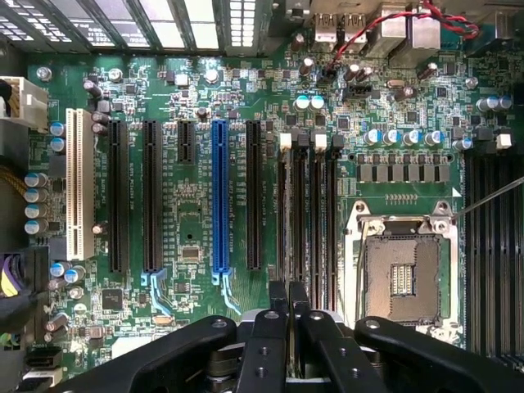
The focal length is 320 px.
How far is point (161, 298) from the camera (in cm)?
19.9
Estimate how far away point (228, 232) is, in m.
0.197
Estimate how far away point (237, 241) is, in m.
0.202
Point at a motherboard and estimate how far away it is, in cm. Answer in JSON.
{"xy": [189, 213], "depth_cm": 20.0}
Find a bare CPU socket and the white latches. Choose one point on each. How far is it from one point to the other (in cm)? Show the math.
Bare CPU socket: at (405, 274), depth ≈ 20.7 cm
White latches: at (286, 142), depth ≈ 18.5 cm
Gap across the image ≈ 11.4 cm
Depth gap = 20.7 − 18.5 = 2.2 cm
Straight-line distance = √(gap across the image² + depth gap²) = √(11.4² + 2.2²) = 11.6 cm
